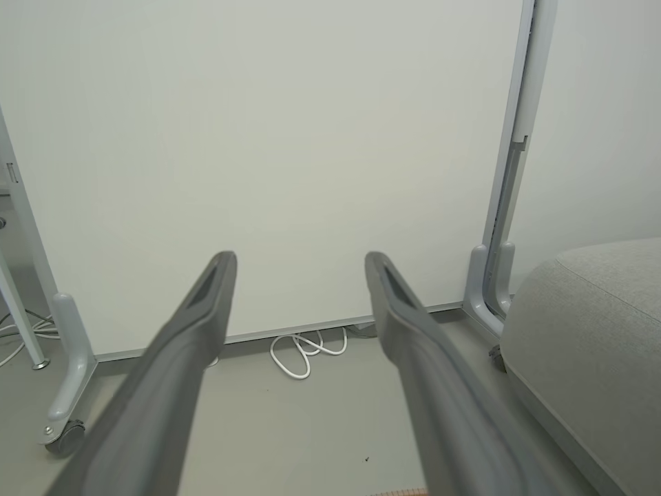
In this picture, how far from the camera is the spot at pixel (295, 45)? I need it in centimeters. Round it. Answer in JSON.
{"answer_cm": 58}

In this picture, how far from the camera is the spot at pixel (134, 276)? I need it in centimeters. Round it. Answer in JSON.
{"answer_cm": 68}

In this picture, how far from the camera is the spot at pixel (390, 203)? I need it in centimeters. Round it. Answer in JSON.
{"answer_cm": 75}

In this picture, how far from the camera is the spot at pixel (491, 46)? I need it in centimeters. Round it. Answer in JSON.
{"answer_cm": 66}

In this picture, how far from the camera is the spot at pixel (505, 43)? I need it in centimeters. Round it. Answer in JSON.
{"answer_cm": 67}

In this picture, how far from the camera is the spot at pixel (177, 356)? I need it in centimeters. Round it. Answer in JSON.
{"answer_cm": 7}

